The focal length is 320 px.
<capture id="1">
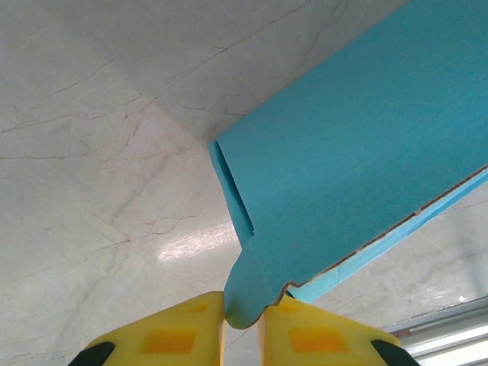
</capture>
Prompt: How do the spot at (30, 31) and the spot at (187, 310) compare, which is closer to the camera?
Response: the spot at (187, 310)

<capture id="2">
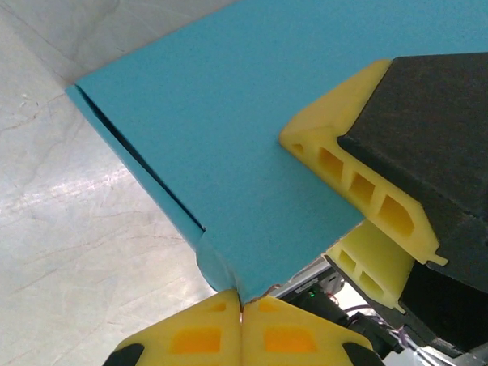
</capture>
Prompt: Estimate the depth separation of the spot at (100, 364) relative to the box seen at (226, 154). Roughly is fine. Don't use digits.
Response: seventeen centimetres

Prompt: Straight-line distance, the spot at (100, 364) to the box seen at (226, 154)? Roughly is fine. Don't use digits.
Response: twenty-eight centimetres

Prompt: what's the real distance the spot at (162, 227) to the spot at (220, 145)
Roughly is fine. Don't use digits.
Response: sixteen centimetres

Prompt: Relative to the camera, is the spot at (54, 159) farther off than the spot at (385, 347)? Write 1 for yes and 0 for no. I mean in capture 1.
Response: 1

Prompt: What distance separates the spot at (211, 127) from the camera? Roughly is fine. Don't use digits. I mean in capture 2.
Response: twelve centimetres

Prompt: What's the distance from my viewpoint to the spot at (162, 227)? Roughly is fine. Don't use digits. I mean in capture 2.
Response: twenty-five centimetres

